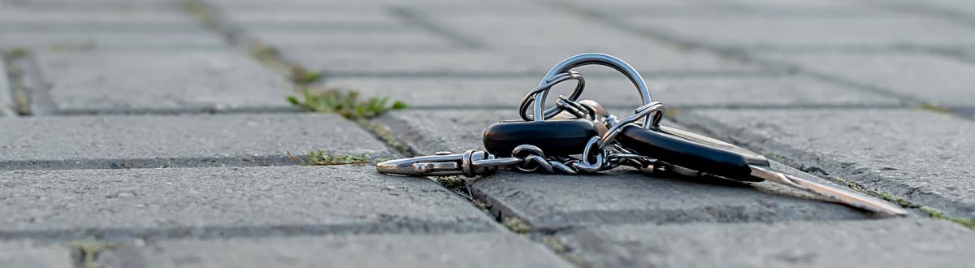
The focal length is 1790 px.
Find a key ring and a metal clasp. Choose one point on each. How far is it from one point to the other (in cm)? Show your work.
Key ring: pixel (567, 71), depth ≈ 45.3 cm
Metal clasp: pixel (445, 164), depth ≈ 44.4 cm
Difference across the image ≈ 3.9 cm
Depth difference = 45.3 - 44.4 = 0.9 cm
Total distance = sqrt(difference across the image^2 + depth difference^2) = sqrt(3.9^2 + 0.9^2) = 4.0 cm
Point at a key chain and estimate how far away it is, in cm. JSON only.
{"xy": [610, 143], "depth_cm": 44.8}
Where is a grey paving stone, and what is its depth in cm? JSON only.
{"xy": [621, 92], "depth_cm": 64.1}
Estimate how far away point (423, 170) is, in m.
0.45
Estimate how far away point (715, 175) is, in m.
0.44
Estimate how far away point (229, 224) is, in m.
0.40
